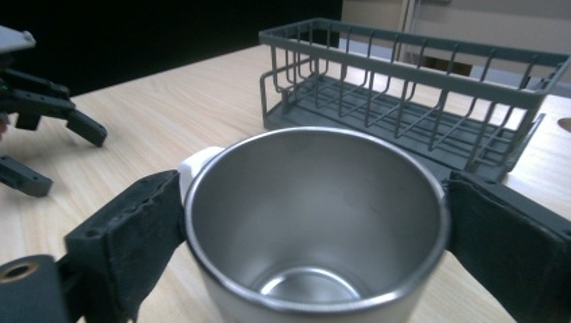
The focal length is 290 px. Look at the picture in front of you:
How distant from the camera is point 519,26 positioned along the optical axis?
4.223 feet

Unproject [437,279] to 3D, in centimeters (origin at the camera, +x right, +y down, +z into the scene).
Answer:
(9.5, 7.4, 18.2)

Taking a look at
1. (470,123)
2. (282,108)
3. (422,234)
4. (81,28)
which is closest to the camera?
(422,234)

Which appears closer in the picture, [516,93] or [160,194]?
[160,194]

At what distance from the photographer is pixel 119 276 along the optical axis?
6.0 cm

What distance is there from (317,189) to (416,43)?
0.214 metres

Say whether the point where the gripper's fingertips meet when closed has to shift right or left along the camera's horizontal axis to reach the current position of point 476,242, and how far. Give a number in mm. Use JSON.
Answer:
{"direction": "right", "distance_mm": 42}

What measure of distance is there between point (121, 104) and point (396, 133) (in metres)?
0.372

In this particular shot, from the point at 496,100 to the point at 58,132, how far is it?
43.7 cm

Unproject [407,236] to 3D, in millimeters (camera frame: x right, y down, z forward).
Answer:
(42, 26, 101)

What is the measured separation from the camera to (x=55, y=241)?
21.6cm

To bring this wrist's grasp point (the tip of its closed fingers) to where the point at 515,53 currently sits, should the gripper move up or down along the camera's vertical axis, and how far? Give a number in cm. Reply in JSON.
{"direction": "up", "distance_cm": 8.9}

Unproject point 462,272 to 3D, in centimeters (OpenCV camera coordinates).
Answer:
(11.3, 7.1, 18.5)

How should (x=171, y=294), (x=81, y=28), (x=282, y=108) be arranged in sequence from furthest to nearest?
(x=81, y=28)
(x=282, y=108)
(x=171, y=294)

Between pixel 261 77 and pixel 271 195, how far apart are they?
0.210 metres

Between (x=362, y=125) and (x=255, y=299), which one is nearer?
(x=255, y=299)

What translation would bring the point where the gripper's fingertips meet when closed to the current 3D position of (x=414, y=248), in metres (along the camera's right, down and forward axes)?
(0.034, 0.022, -0.016)

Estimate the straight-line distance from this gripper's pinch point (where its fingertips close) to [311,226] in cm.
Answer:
3.8

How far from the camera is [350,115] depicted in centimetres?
29.8

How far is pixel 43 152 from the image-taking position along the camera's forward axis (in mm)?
317

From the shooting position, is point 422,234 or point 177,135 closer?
point 422,234

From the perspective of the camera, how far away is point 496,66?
4.606ft

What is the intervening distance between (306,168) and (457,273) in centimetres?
13.3

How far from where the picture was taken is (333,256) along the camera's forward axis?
141mm

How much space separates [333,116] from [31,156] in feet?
1.063

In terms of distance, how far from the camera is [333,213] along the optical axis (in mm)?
135

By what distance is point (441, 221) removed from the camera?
0.082 m
